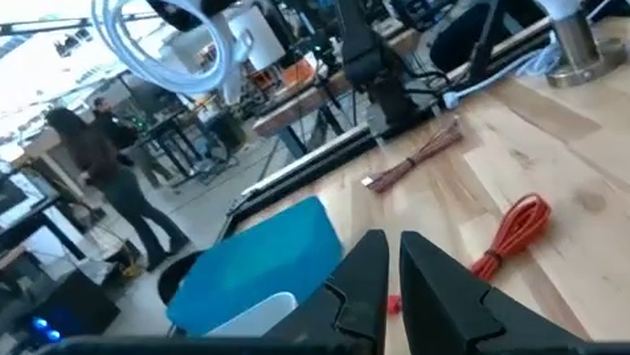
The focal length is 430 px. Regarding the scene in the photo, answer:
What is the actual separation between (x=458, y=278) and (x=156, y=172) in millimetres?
5691

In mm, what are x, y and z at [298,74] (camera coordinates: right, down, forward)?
(-79, -524, 2216)

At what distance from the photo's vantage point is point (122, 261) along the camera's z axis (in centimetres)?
436.3

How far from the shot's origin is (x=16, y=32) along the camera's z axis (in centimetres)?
431.5

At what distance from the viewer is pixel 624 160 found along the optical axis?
354 mm

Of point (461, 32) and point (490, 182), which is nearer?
point (490, 182)

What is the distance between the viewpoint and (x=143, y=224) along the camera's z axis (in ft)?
13.015

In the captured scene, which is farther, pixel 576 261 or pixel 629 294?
pixel 576 261

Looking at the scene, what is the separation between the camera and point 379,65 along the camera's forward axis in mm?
689

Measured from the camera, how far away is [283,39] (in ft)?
6.956

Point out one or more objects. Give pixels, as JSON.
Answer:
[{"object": "coil", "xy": [160, 31]}]

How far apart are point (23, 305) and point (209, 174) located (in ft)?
9.048

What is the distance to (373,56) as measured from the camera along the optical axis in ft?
2.258

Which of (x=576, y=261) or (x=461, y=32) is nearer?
(x=576, y=261)

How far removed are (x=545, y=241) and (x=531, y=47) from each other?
475 mm

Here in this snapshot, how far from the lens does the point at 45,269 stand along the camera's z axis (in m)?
3.692

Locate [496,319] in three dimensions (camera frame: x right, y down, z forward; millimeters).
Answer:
(27, 21, 60)

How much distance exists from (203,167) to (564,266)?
5578mm
